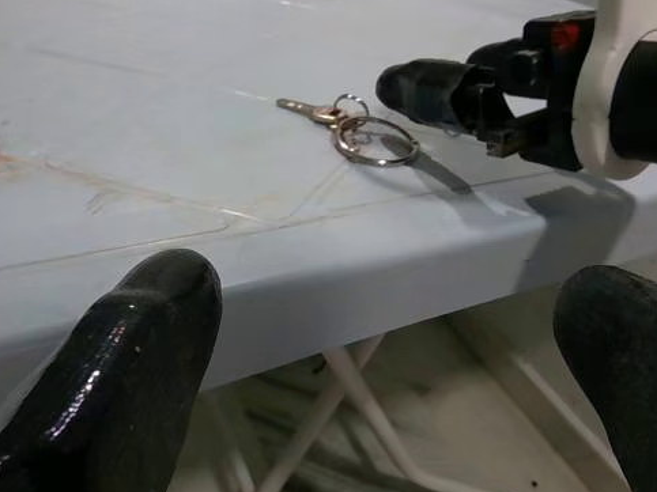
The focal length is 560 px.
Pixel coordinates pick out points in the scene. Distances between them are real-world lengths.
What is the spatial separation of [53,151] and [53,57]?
0.120m

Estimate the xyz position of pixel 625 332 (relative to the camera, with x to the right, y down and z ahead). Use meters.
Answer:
(0.045, 0.013, 0.081)

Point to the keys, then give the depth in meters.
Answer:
(351, 131), 0.278 meters

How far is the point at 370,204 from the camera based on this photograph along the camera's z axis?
22.7 centimetres

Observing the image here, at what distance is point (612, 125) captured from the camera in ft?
0.653

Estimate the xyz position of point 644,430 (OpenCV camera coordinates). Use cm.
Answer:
(4.4, 2.6, 7.6)

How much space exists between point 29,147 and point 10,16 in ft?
0.666

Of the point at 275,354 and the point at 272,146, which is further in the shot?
the point at 272,146

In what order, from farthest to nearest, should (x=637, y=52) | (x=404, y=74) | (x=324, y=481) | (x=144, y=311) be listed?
(x=324, y=481) > (x=404, y=74) > (x=637, y=52) > (x=144, y=311)

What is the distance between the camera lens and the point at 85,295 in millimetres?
167

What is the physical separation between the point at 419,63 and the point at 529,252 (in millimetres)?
101

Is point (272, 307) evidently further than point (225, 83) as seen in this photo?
No

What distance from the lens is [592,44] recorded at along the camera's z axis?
0.641ft

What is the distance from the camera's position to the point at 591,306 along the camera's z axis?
9.1 cm

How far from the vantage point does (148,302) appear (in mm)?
76

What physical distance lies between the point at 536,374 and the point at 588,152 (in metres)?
0.888

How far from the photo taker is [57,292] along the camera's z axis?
0.166 m

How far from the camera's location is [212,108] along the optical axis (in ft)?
0.932
